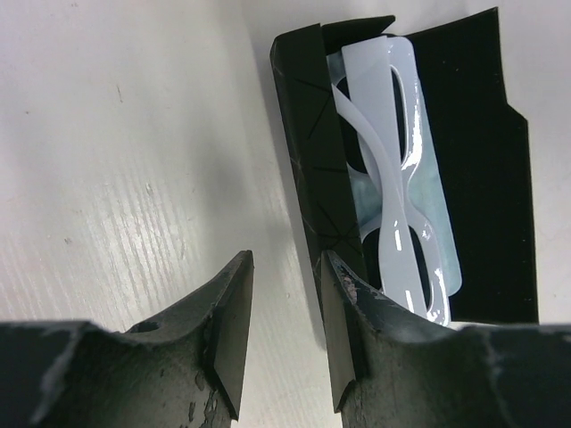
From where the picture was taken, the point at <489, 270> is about 19cm away.
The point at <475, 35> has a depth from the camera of 18cm.
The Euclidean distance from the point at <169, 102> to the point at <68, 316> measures 11cm.
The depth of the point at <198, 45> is 16cm.
